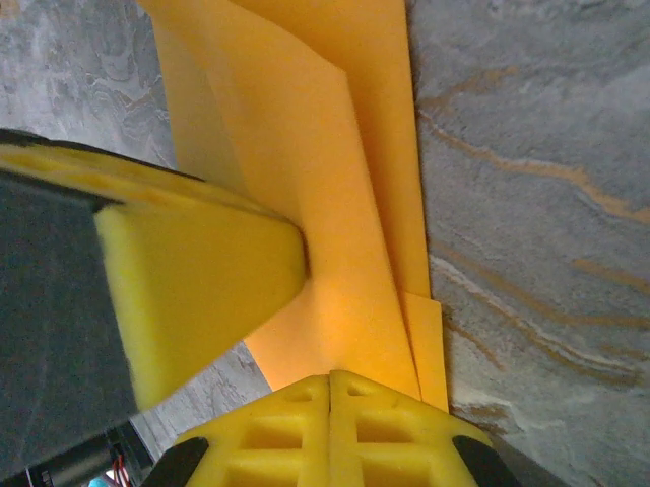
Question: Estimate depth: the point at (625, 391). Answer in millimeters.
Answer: 49

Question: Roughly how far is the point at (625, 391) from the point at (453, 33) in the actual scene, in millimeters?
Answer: 52

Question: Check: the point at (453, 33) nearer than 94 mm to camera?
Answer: yes

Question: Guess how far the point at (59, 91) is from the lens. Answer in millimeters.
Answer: 261

